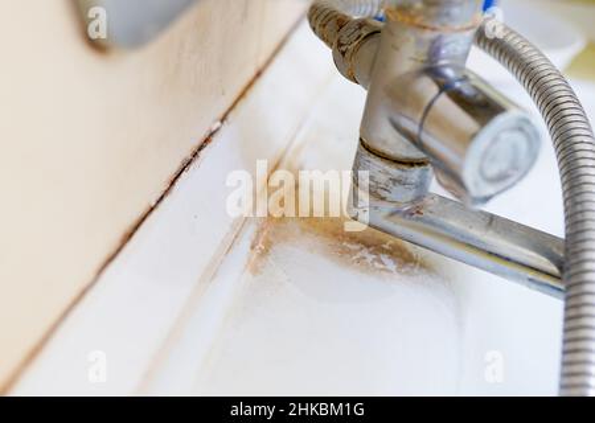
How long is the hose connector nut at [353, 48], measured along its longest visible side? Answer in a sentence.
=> Lengthwise, the hose connector nut at [353, 48] comes in at around 23 millimeters.
